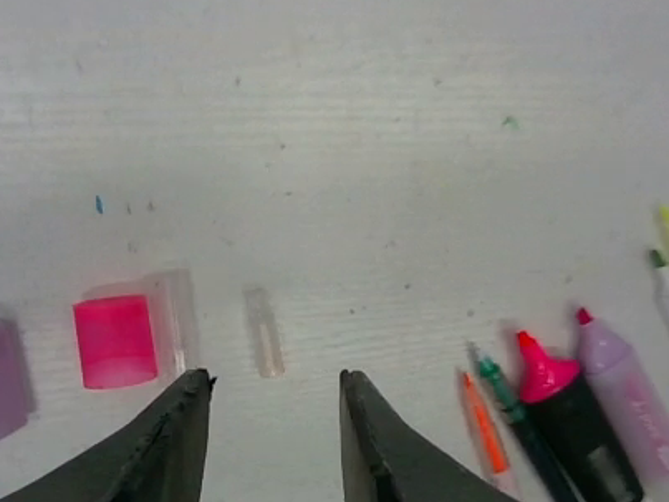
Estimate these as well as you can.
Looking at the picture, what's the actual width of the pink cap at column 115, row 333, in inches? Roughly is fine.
It measures about 1 inch.
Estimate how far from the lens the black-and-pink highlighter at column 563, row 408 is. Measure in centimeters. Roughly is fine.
26 centimeters, roughly.
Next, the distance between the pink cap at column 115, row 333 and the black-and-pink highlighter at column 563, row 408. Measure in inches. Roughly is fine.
Around 7 inches.
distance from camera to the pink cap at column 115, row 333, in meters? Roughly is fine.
Roughly 0.23 meters from the viewpoint.
